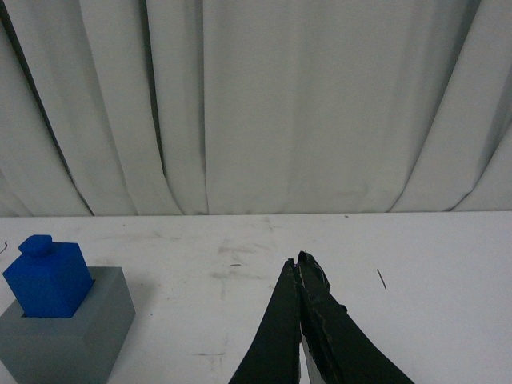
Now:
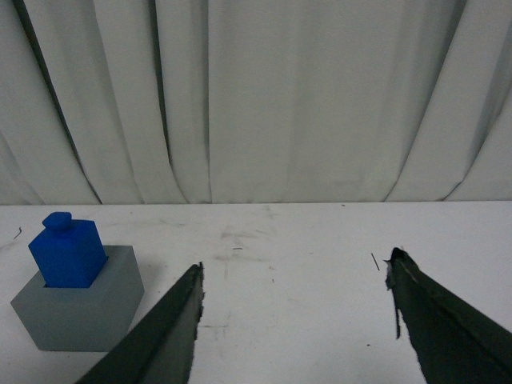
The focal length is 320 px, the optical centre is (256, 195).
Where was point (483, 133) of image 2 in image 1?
[494, 140]
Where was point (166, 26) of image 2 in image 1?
[157, 30]
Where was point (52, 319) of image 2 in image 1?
[30, 352]
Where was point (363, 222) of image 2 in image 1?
[368, 235]
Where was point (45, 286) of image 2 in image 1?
[23, 315]
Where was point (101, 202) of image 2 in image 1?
[92, 214]
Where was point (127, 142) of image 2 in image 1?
[118, 152]
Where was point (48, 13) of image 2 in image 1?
[30, 16]
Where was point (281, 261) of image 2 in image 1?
hidden
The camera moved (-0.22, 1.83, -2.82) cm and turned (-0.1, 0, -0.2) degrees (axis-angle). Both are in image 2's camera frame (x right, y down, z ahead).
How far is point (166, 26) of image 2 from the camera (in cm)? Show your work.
Match in image 1: (157, 30)
Lens distortion: small
With the camera's turn undone = (157, 30) rotated by (0.1, 0, 0.2) degrees = (157, 29)
Shift in x = 157 − 166 = -9 px, too small to triangulate
Depth ≈ 41.5 cm
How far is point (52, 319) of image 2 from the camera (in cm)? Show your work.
Match in image 1: (30, 352)
Lens distortion: small
With the camera's turn undone = (30, 352) rotated by (0.1, 0, 0.2) degrees = (30, 351)
Shift in y = 351 − 319 = 32 px
Pixels from centre = 351 − 195 = 156 px
Depth = (focal length × move down − pixels from centre × move ahead) ÷ shift = (320 × 1.83 − 156 × (-2.82)) ÷ 32 = (585.6 − (-439.92)) ÷ 32 = 1025.52 ÷ 32 = 32.0 cm
